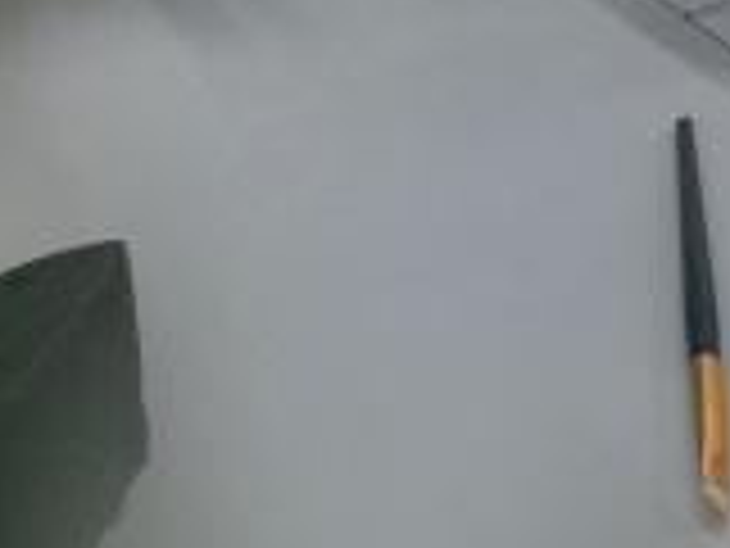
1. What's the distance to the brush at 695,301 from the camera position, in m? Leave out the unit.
0.238
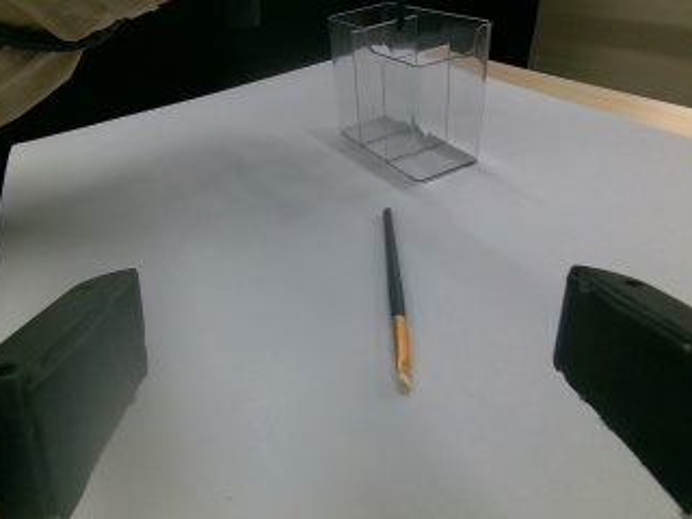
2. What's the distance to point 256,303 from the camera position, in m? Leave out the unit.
0.265
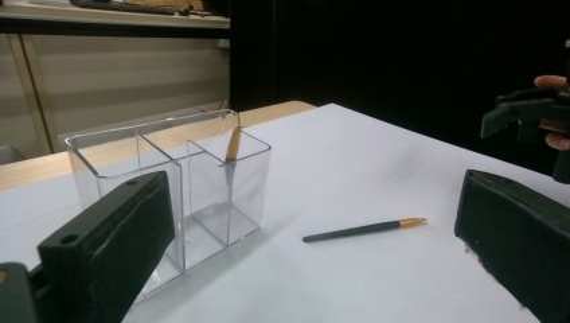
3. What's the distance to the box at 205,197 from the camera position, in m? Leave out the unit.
0.200
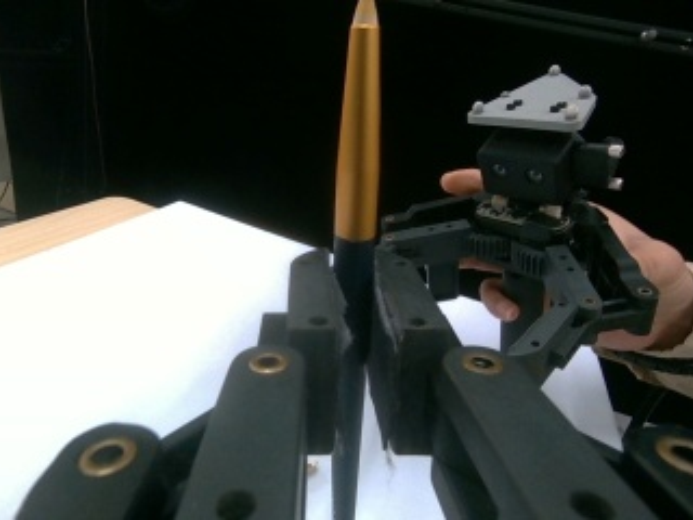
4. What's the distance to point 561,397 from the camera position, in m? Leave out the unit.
0.390
